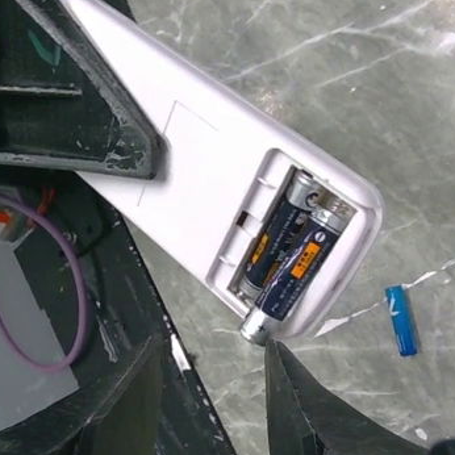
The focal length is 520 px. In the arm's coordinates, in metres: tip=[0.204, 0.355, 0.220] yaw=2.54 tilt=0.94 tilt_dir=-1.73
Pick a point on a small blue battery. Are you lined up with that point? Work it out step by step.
Small blue battery: pixel (396, 296)
Where the gripper would land if it went straight down: (385, 303)
Offset right in the picture ≈ 0.007 m
Offset up in the picture ≈ 0.005 m
Picture right, in the arm's axes = (cos(yaw), sin(yaw)) = (cos(2.54), sin(2.54)) = (-0.824, 0.566)
Picture up, in the arm's axes = (-sin(yaw), cos(yaw)) = (-0.566, -0.824)
Move = offset right × picture right + offset up × picture up = 0.007 × (-0.824, 0.566) + 0.005 × (-0.566, -0.824) = (-0.009, 0.000) m
Goal = tip + move = (0.204, 0.355) + (-0.009, 0.000) = (0.195, 0.355) m
Distance to move = √((-0.009)² + 0.000²) = 0.009 m
Lined up (within 0.02 m)? 0.009 < 0.02, so yes
